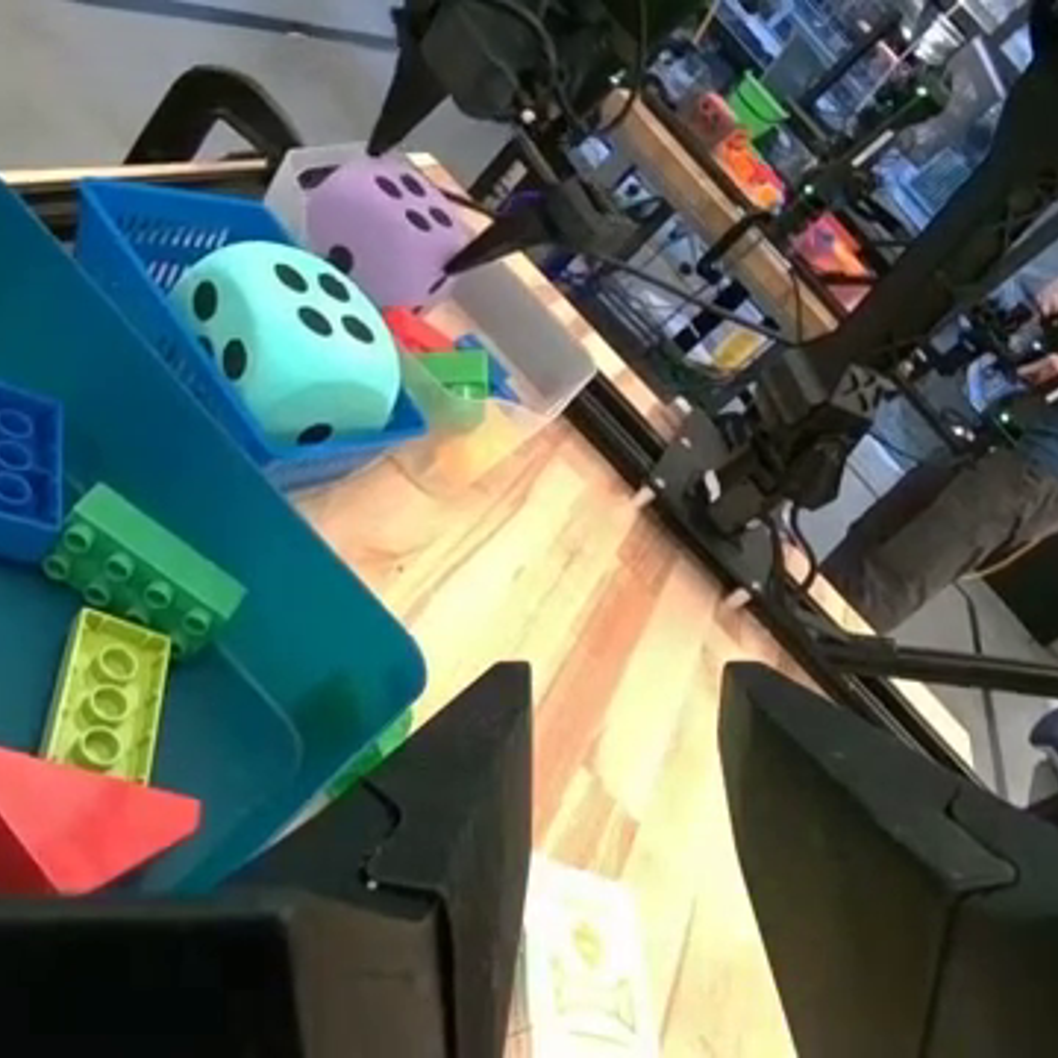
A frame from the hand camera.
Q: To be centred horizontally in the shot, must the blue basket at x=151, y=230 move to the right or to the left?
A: right
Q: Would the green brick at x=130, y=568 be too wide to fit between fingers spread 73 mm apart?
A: no
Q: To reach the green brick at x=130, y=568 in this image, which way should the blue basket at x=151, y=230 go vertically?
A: down
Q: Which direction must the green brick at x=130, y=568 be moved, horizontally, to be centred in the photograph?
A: right
